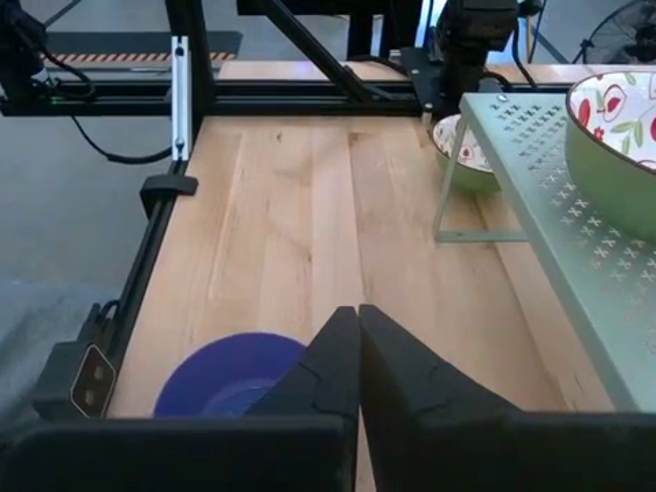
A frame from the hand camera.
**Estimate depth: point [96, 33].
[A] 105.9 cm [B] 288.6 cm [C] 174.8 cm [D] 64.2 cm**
[B]

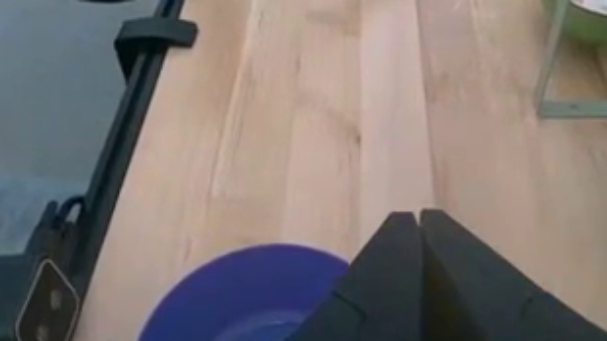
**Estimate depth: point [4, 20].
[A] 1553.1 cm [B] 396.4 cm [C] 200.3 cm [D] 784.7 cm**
[C]

